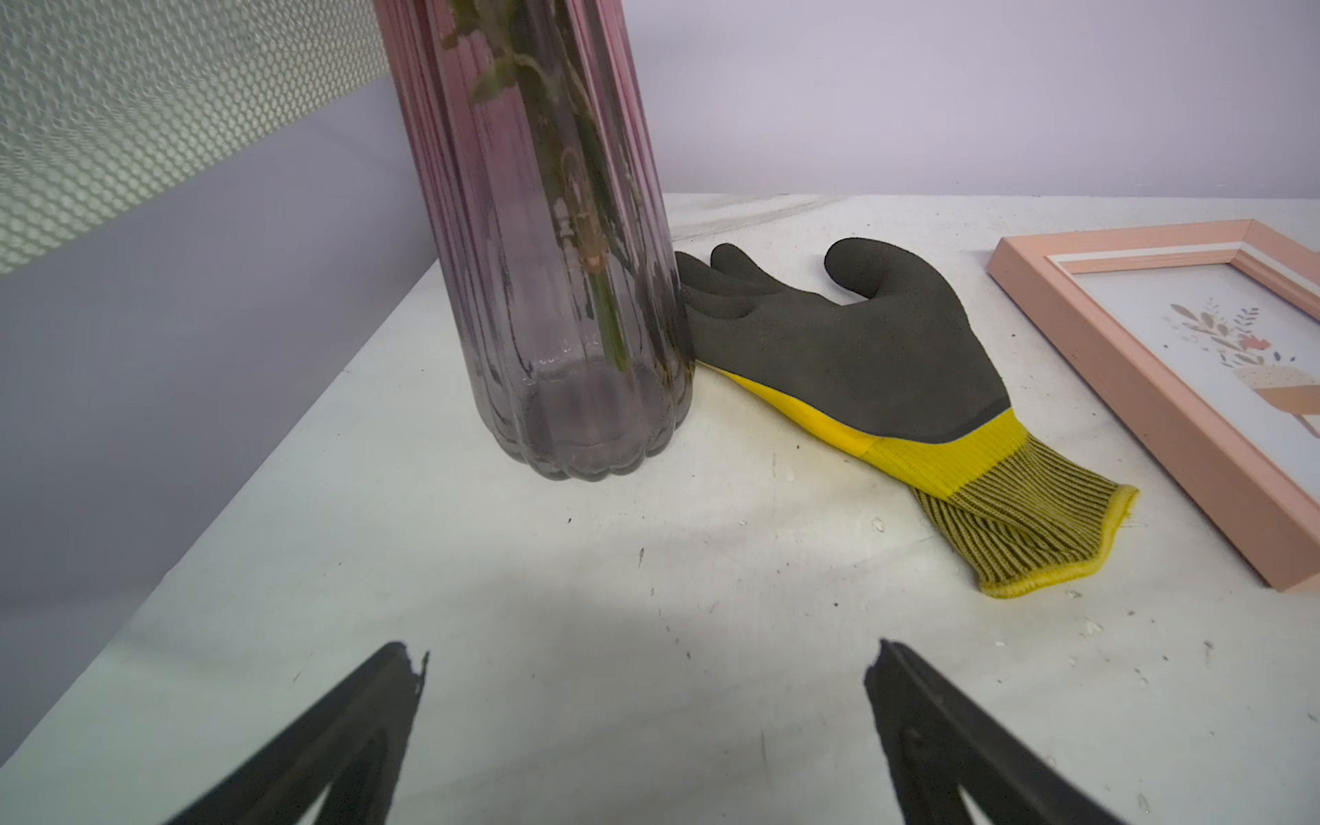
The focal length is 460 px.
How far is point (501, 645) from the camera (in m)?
0.167
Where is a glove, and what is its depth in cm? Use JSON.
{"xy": [877, 370], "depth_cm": 20.4}
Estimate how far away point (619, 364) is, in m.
0.192
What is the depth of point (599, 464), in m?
0.204
